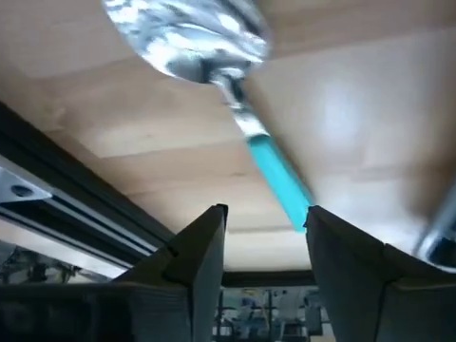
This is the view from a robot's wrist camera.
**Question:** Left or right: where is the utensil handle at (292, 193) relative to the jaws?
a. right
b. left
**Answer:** a

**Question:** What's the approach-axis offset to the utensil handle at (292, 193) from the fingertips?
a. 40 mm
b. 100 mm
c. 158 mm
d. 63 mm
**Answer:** d

